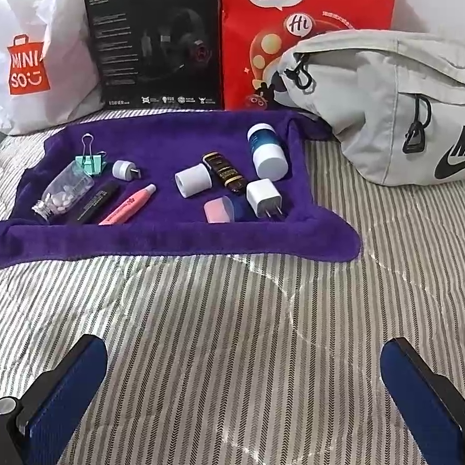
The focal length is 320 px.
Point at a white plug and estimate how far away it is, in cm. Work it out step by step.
Pixel: (262, 195)
Edges: (248, 202), (281, 196)
Size in the image = √((281 - 248)² + (202 - 196)²) = 34 px
True size ≈ 3.3 cm
Depth = focal length × true size / size in the image = 320 × 3.3 / 34 = 31.1 cm
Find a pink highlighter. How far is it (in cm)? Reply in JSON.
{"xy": [134, 202], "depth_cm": 32.6}
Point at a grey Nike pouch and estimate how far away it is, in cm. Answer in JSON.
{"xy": [416, 108], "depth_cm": 28.0}
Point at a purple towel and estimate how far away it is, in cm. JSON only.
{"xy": [164, 143], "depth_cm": 41.0}
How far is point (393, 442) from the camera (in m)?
0.191
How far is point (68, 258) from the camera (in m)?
0.293
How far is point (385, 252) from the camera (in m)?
0.303
